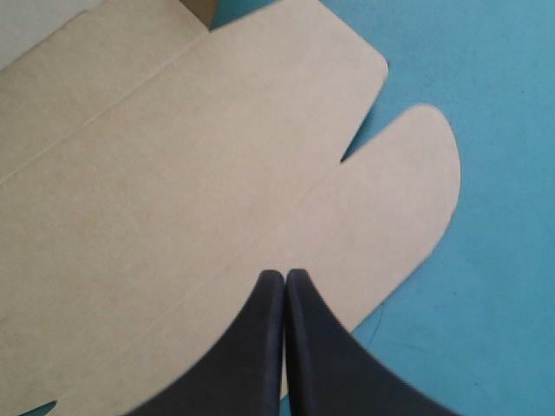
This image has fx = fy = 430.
how far away is point <212, 368> from the camera in this shot
Measure in m. A rough figure will do. 0.07m
How far is point <473, 256> from me, looking through this camera, in m? A rough figure will do. 0.35m
Determine whether point <271, 265> is located at a distance greater than 0.2m from the camera. Reply YES or NO. YES
how far is it point <303, 331> to point <234, 138>
Measure in m. A rough figure will do. 0.30m
